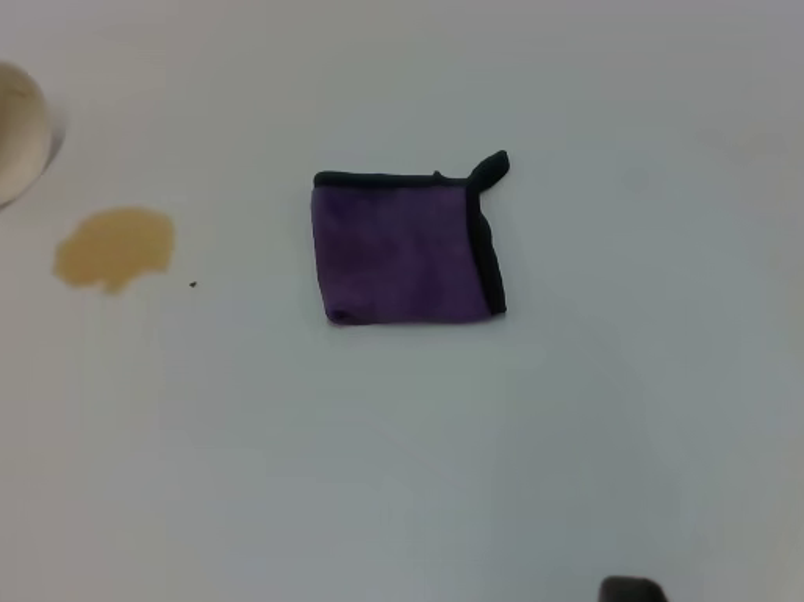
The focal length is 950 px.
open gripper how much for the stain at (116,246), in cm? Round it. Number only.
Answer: 7
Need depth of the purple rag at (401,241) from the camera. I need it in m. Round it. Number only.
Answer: 0.60
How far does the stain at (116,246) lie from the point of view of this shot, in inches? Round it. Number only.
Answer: 24
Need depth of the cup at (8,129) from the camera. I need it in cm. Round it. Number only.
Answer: 64
